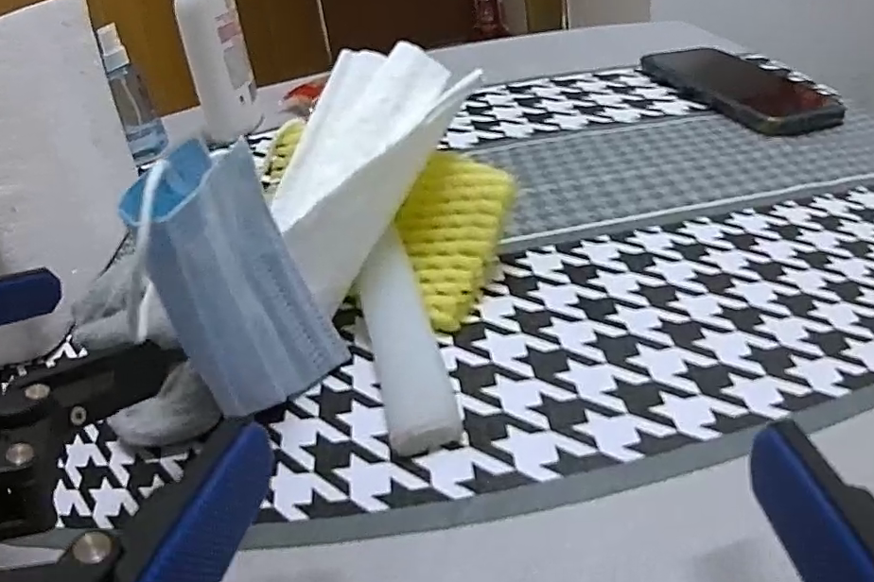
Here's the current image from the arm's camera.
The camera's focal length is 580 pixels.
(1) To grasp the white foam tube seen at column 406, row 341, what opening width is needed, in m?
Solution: My estimate is 0.022 m.
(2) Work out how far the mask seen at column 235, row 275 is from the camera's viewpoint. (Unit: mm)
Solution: Somewhere near 151 mm.
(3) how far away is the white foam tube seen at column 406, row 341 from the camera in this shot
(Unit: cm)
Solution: Close to 18.9 cm.
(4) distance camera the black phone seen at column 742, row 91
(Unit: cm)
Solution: Roughly 36.1 cm.
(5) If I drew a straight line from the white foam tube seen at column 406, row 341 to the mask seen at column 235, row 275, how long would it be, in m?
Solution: Somewhere around 0.062 m.
